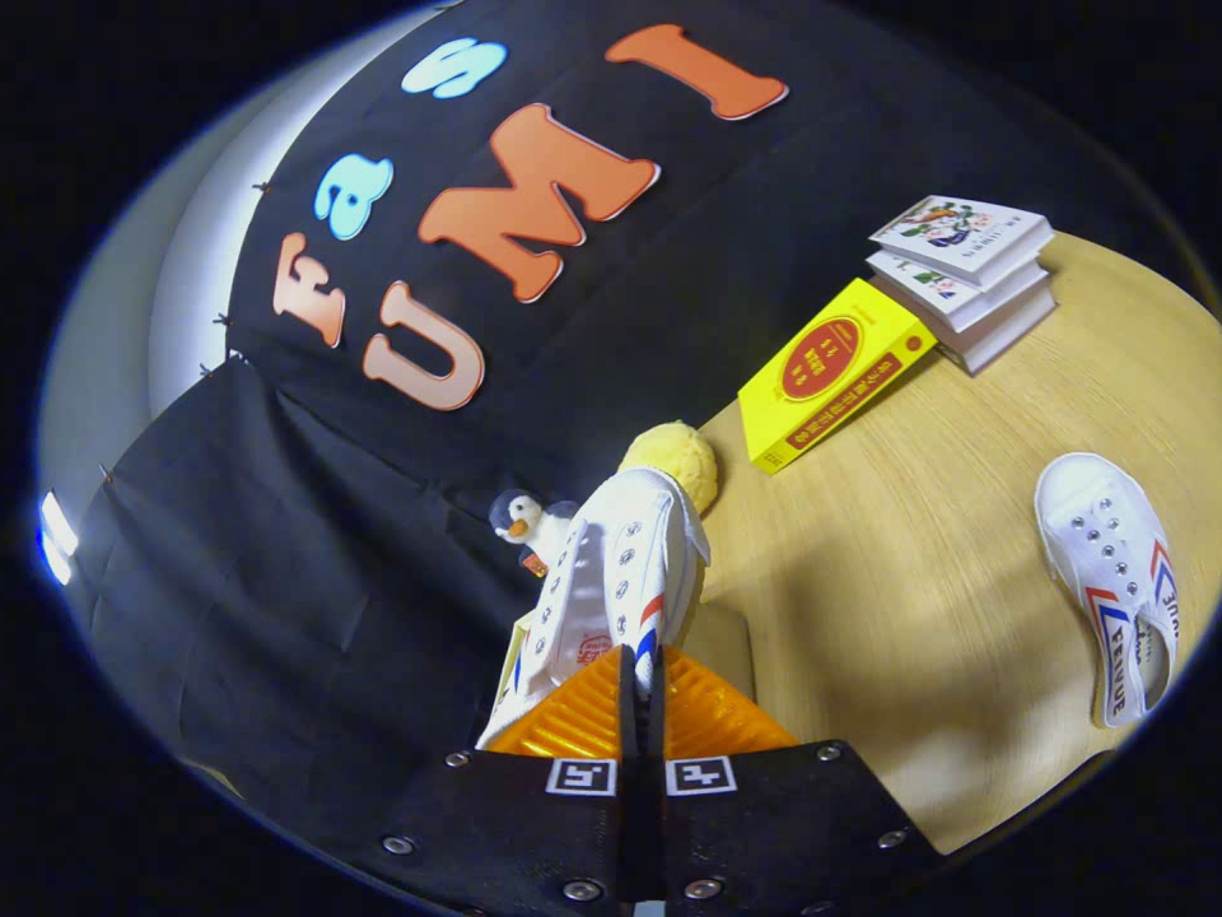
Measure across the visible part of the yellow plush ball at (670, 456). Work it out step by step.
Actual size ~ 13.2 cm
Opposite edges: (635, 438), (720, 483)
Size in pixels = sqrt((720 - 635)**2 + (483 - 438)**2) = 96 px
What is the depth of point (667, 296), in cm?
65.0
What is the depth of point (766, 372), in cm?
56.4
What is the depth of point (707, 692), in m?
0.103
